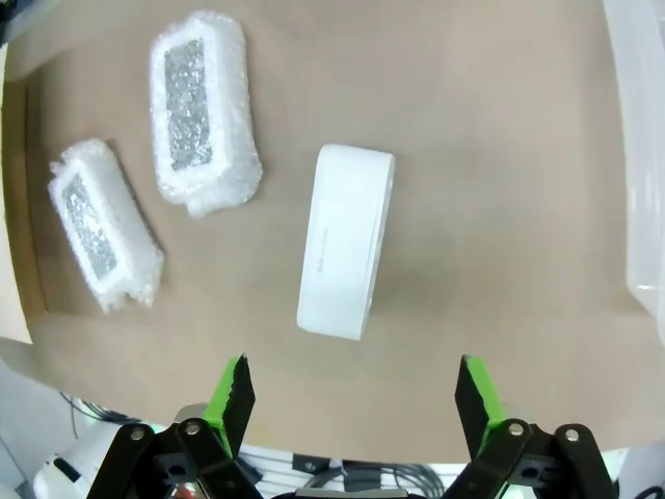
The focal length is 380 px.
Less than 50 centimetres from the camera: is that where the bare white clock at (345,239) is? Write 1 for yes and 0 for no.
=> 1
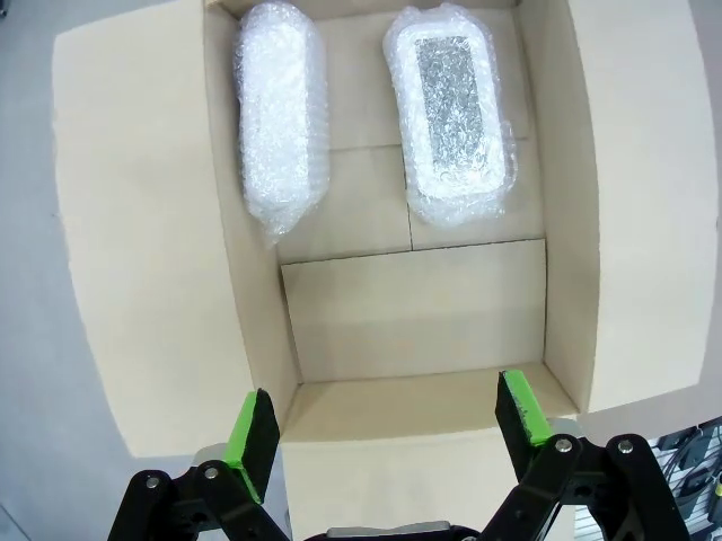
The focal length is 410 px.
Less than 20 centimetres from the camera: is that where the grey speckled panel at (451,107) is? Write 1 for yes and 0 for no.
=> 0
